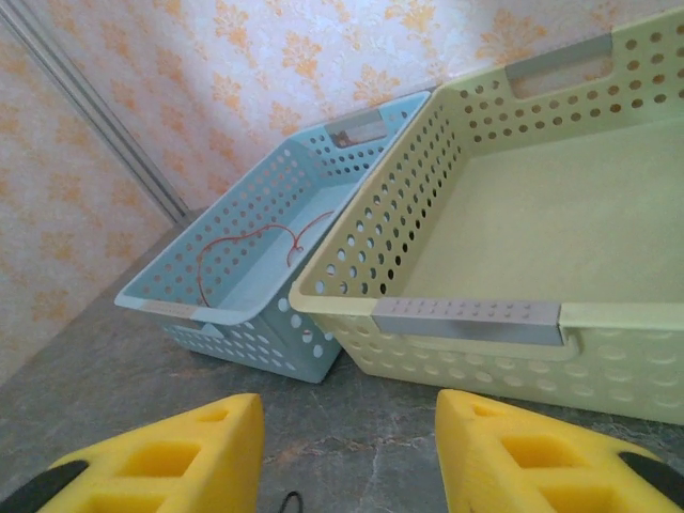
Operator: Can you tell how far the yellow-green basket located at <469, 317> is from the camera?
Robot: 163 mm.
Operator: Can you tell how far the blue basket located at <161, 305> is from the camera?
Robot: 311 mm.
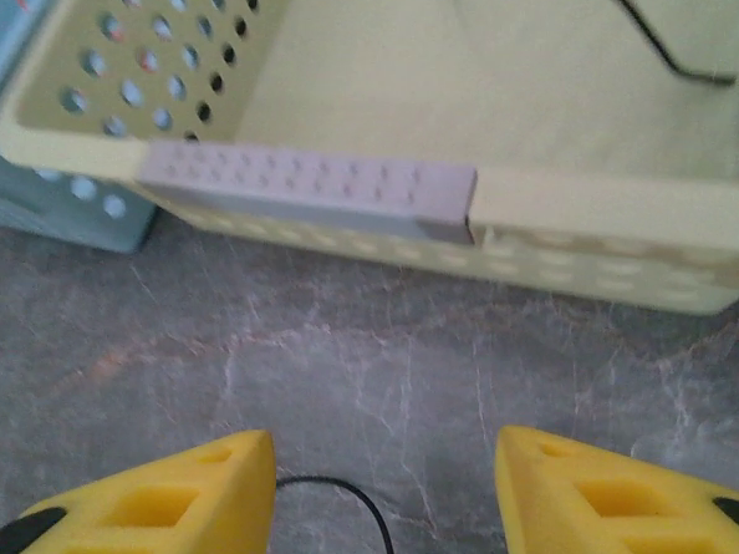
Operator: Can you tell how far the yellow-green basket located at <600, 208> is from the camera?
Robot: 74 mm.
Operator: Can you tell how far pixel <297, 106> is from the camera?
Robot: 211 mm.
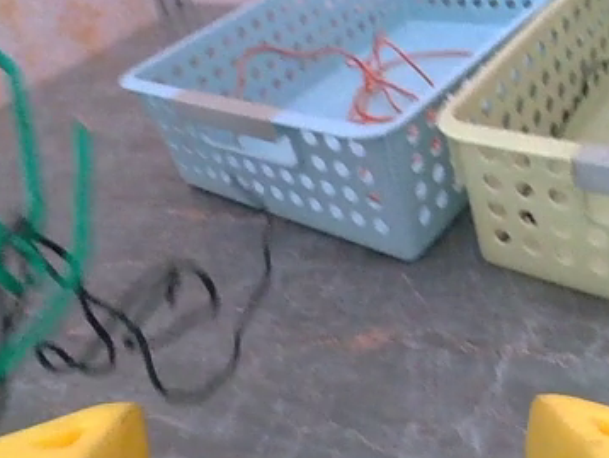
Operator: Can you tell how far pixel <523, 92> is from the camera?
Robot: 318 mm.
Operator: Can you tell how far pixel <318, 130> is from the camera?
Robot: 288 mm.
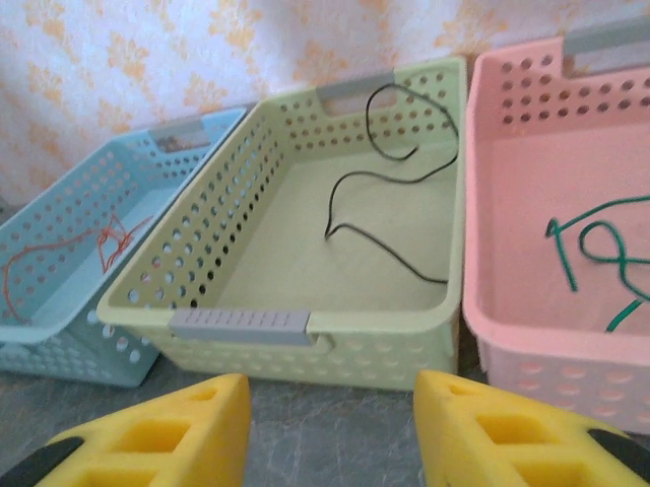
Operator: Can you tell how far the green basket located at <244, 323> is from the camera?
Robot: 187 mm.
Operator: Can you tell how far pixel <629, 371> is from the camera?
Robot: 139 mm.
